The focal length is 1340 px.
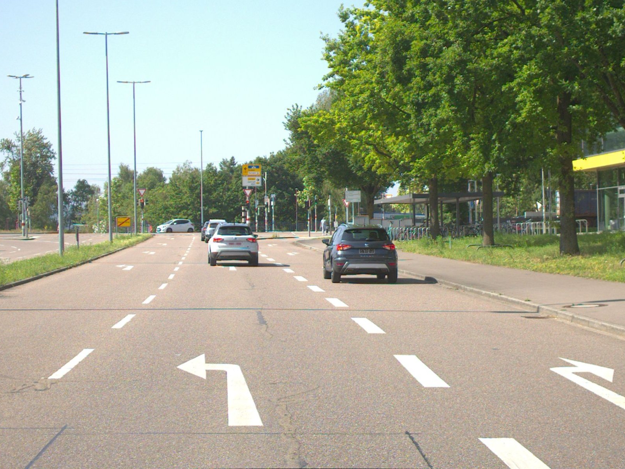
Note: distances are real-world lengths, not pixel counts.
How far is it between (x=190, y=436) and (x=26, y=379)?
12.6ft

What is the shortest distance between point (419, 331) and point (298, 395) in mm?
7022

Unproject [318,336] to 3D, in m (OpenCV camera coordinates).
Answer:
(0.08, 1.31, 17.29)

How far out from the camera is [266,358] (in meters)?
14.5

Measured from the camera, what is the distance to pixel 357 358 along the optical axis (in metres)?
14.6

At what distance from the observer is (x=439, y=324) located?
19.9m

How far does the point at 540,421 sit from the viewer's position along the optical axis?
33.6 ft

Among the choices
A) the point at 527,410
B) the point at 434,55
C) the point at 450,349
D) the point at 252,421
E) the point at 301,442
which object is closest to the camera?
the point at 301,442

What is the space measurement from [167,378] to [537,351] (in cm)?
512

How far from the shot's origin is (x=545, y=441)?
9344 mm

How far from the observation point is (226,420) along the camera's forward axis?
10.1 m

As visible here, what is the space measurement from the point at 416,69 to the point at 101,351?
30.0 m

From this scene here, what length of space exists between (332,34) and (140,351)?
55.5 metres

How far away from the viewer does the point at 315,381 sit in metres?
12.6

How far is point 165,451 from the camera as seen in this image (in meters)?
8.76

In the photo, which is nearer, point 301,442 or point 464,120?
point 301,442

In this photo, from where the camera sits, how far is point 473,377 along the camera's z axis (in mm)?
13010

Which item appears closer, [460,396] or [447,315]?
[460,396]

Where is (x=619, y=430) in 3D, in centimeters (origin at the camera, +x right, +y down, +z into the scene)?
(224, 142, 978)

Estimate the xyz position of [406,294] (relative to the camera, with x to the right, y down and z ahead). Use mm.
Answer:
(1961, 1249, 27947)

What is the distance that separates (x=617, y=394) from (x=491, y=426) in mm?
2390

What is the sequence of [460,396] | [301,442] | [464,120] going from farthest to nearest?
1. [464,120]
2. [460,396]
3. [301,442]

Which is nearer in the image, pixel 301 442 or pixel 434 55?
pixel 301 442
